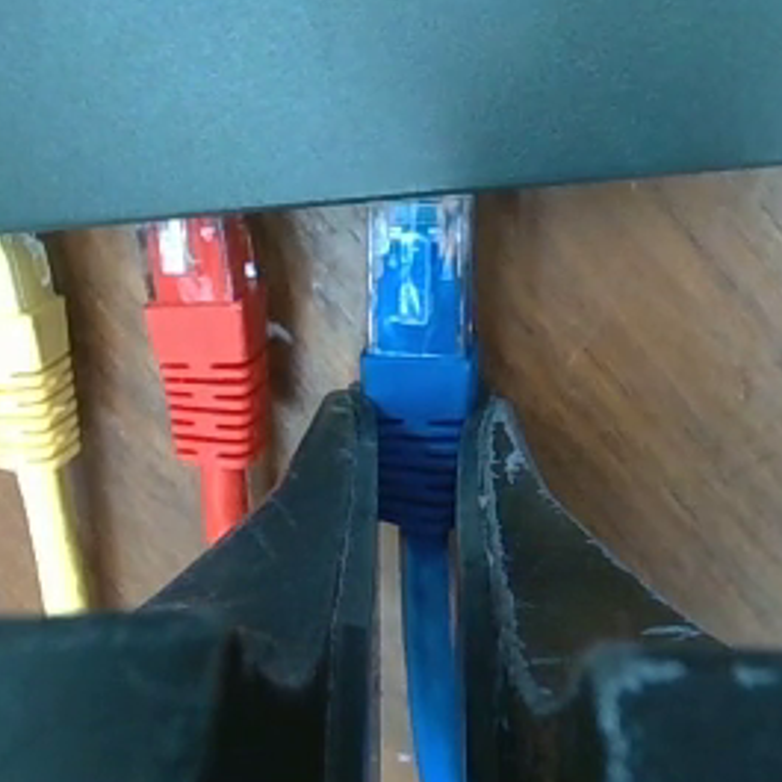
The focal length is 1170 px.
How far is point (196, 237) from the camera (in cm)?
13.7
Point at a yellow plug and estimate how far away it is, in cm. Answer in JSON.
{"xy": [4, 337], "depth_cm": 14.7}
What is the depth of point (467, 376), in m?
0.129
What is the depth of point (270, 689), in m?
0.042
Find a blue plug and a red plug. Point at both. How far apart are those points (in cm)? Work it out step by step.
Blue plug: at (417, 402), depth ≈ 13.0 cm
Red plug: at (196, 329), depth ≈ 14.0 cm
Offset in the image plane ≈ 2.8 cm
Depth offset = 14.0 - 13.0 = 1.0 cm
Total distance = sqrt(offset in the image plane^2 + depth offset^2) = sqrt(2.8^2 + 1.0^2) = 3.0 cm
